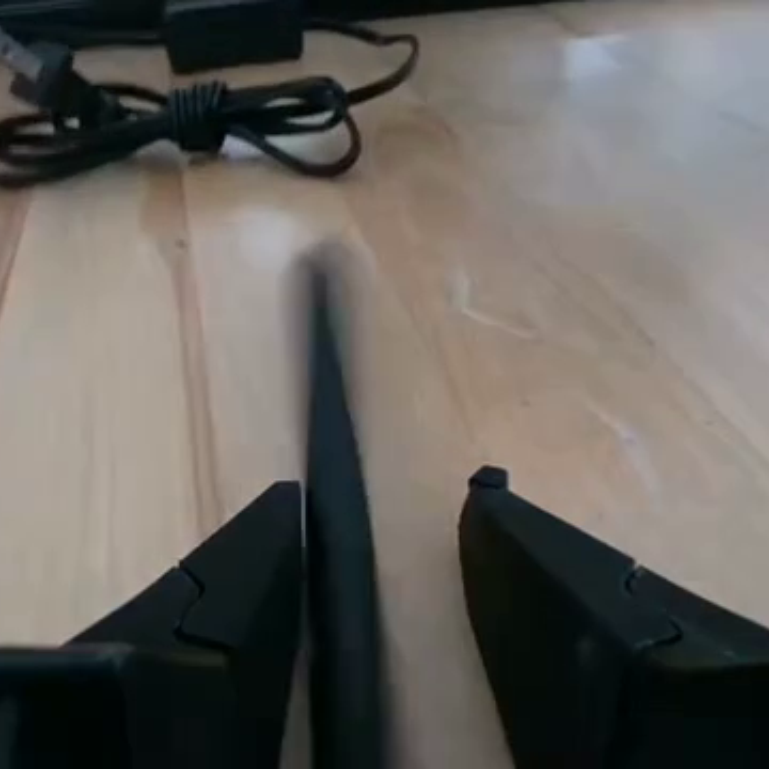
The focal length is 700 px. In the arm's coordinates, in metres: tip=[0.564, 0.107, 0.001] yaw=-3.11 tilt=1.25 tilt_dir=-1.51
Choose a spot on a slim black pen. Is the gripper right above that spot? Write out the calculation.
Slim black pen: pixel (325, 447)
Going straight down, the gripper lands at: (378, 520)
Error right in the picture ≈ -0.007 m
Error up in the picture ≈ 0.016 m
Picture right, in the arm's axes = (cos(yaw), sin(yaw)) = (cos(-3.11), sin(-3.11)) = (-1.000, -0.032)
Picture up, in the arm's axes = (-sin(yaw), cos(yaw)) = (0.032, -1.000)
Move = error right × picture right + error up × picture up = -0.007 × (-1.000, -0.032) + 0.016 × (0.032, -1.000) = (0.008, -0.016) m
Target = tip + move = (0.564, 0.107) + (0.008, -0.016) = (0.572, 0.091) m
Length of the move = √(0.008² + (-0.016)²) = 0.018 m
Lined up (within 0.02 m)? 0.018 < 0.02, so yes
